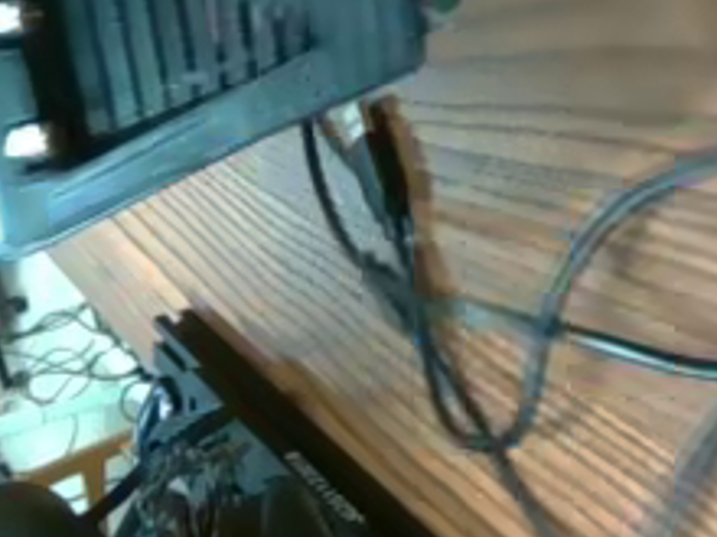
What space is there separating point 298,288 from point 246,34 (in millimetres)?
270

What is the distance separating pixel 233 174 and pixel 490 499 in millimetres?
182

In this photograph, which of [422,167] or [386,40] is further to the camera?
[422,167]

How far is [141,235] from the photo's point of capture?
1.823ft

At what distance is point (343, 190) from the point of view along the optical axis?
1.261 ft

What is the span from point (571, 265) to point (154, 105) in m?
0.165

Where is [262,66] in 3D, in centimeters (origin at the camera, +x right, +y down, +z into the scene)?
(-1.5, -3.1, 16.0)

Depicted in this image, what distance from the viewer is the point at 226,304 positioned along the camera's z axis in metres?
0.483

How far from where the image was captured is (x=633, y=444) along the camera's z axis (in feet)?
0.968

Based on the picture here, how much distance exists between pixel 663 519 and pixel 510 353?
63 mm

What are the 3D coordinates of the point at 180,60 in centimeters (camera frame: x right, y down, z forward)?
(-2.8, -3.2, 16.0)

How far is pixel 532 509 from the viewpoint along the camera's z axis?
1.100 ft

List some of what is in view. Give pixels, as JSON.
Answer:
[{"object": "loose cords", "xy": [585, 346]}]

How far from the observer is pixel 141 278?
1.860 feet

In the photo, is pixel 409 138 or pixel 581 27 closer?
pixel 581 27

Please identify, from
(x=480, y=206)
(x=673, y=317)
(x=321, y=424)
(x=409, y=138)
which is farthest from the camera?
(x=321, y=424)

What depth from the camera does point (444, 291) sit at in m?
0.349

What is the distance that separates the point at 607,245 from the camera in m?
0.286
